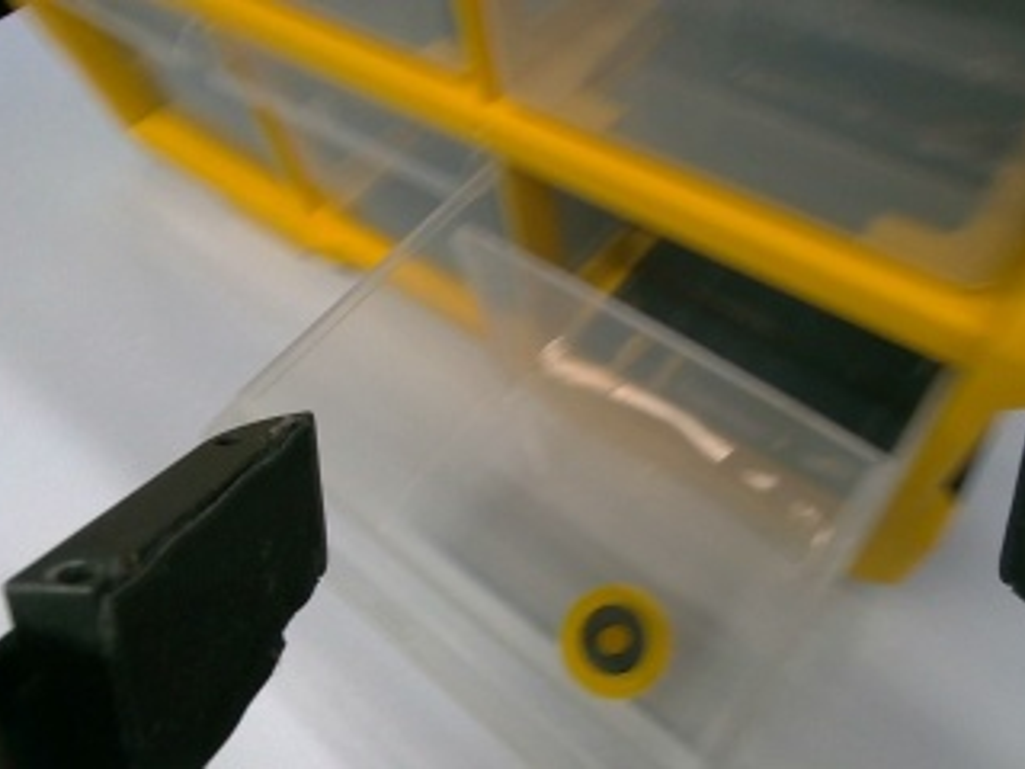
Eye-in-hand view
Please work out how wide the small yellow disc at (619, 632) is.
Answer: Maybe 1.1 inches.
